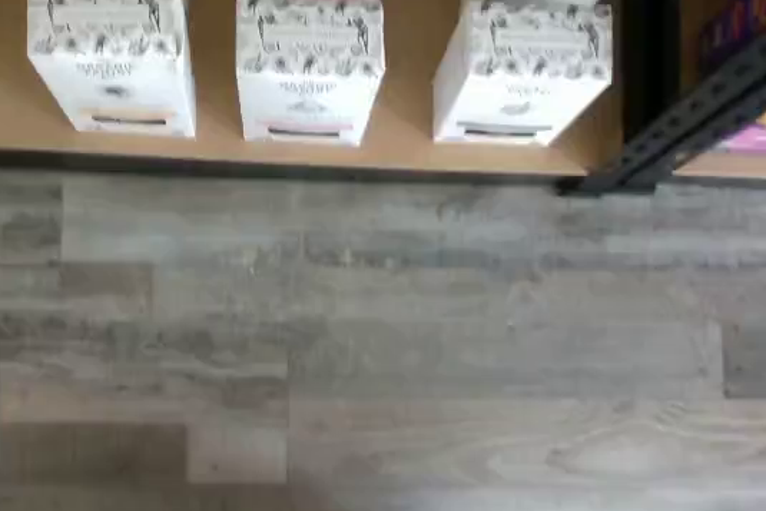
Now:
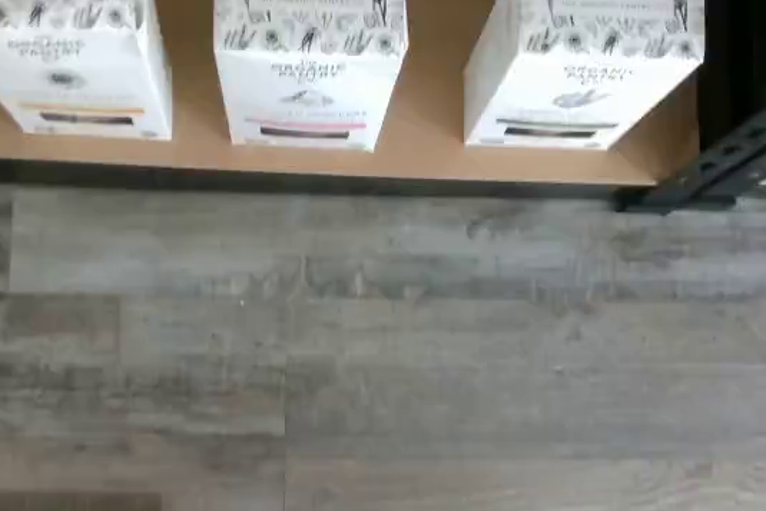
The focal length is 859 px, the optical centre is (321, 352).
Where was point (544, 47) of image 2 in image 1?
[489, 71]
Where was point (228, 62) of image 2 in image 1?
[246, 81]
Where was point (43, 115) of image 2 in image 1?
[94, 117]
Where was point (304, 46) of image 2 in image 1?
[305, 70]
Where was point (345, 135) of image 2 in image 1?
[337, 134]
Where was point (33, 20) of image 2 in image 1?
[98, 49]
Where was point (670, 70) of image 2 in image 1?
[587, 88]
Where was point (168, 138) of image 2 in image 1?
[192, 135]
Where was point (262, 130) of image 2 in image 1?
[270, 131]
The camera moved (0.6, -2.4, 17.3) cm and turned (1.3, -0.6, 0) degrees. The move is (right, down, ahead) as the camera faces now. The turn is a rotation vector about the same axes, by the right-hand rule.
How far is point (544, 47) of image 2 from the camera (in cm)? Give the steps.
In image 1: (489, 71)
Lens distortion: small
With the camera's turn undone = (489, 71) rotated by (-1.3, 0.6, 0) degrees = (497, 92)
Parallax in x = 497 − 544 = -47 px
Pixels from centre = 497 − 321 = 176 px
Depth = (focal length × move right − pixels from centre × move ahead) ÷ parallax = (859 × 0.6 − 176 × 17.3) ÷ (-47) = (515.4 − 3044.8) ÷ (-47) = -2529.4 ÷ (-47) = 53.8 cm
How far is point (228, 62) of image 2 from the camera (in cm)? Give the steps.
In image 1: (246, 81)
Lens distortion: small
With the camera's turn undone = (246, 81) rotated by (-1.3, 0.6, 0) degrees = (256, 103)
Parallax in y = 103 − 62 = 41 px
Pixels from centre = 103 − 352 = -249 px
Depth = (focal length × move down − pixels from centre × move ahead) ÷ parallax = (859 × (-2.4) − (-249) × 17.3) ÷ 41 = (-2061.6 − (-4307.7)) ÷ 41 = 2246.1 ÷ 41 = 54.8 cm
